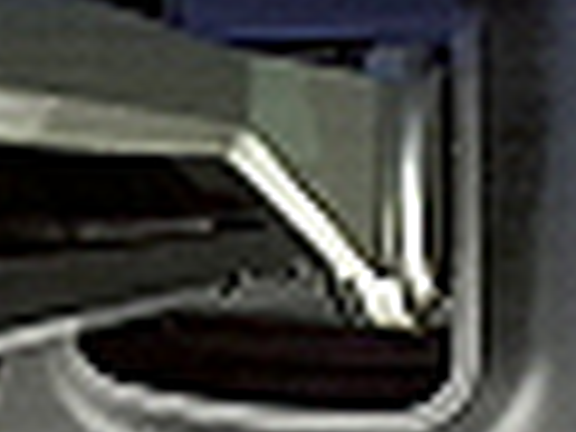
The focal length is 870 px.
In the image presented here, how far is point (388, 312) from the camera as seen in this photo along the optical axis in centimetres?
34.2

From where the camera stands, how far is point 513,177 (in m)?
0.384

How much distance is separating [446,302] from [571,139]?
9.2cm

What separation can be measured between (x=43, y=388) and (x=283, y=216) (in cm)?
25.1

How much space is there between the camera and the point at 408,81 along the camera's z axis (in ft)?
1.032

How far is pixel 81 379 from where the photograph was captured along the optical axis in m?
0.466

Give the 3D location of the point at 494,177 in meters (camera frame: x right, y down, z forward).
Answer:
(0.094, -0.017, 0.386)

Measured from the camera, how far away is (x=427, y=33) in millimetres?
397

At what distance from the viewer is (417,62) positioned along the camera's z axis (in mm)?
340

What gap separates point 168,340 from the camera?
0.444m

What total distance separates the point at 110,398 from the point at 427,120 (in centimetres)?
24.1

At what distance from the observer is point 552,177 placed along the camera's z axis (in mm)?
379

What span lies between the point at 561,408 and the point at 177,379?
0.625 ft

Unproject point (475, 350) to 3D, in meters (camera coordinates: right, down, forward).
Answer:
(0.082, 0.058, 0.377)

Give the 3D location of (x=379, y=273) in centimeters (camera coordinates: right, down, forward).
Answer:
(3.3, 2.1, 31.5)

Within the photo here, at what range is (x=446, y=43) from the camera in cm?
39.1
